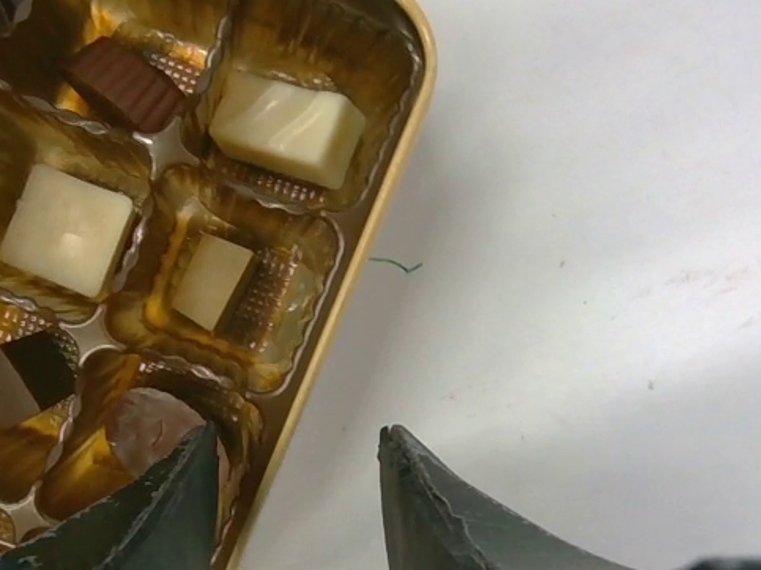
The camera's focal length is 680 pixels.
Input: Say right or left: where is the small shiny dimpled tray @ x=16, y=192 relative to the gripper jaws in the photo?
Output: Left.
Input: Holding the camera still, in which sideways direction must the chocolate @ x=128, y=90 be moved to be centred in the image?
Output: Right.
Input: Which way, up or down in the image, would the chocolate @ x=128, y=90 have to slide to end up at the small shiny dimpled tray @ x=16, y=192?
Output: Down.
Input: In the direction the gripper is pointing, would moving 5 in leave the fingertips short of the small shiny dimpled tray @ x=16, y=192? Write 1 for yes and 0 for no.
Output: 0
